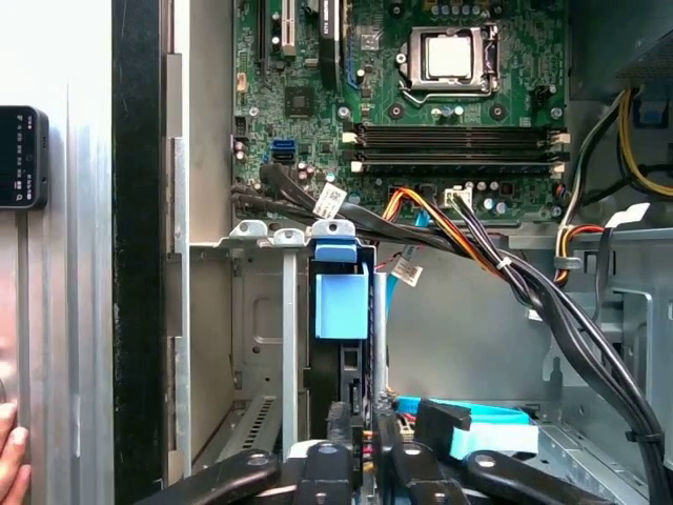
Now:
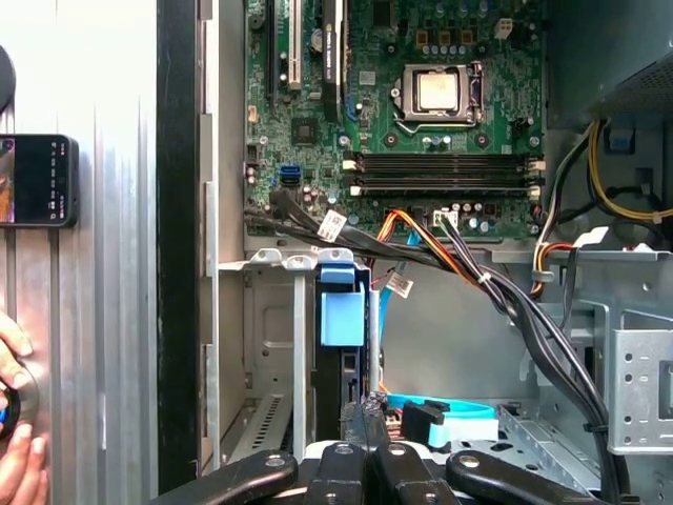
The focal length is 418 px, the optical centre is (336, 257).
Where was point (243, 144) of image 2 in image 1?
[231, 116]
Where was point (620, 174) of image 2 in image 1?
[652, 149]
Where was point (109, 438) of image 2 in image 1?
[84, 444]
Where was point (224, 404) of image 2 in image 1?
[207, 407]
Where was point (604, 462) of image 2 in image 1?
[653, 478]
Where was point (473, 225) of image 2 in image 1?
[488, 206]
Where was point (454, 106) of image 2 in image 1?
[467, 74]
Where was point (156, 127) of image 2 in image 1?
[111, 68]
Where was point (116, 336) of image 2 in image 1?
[91, 331]
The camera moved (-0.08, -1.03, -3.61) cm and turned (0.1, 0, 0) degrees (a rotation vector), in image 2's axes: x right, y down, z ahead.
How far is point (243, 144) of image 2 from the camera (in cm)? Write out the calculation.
Same point in image 1: (231, 116)
Lens distortion: small
Without the rotation = (231, 116) rotated by (-0.1, 0, 0) degrees = (231, 117)
Shift in y = 117 - 144 = -27 px
Pixels from centre = 117 - 257 = -140 px
Depth = (focal length * move down - pixels from centre * move ahead) / shift = (418 * (-1.03) - (-140) * (-3.61)) / (-27) = (-430.54 - 505.4) / (-27) = -935.94 / (-27) = 34.7 cm
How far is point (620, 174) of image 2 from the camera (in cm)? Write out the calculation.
Same point in image 1: (652, 149)
Lens distortion: small
Without the rotation = (652, 149) rotated by (-0.1, 0, 0) degrees = (652, 150)
Shift in x = 652 - 620 = 32 px
Pixels from centre = 652 - 336 = 316 px
Depth = (focal length * move right - pixels from centre * move ahead) / shift = (418 * (-0.08) - 316 * (-3.61)) / 32 = (-33.44 - (-1140.76)) / 32 = 1107.32 / 32 = 34.6 cm
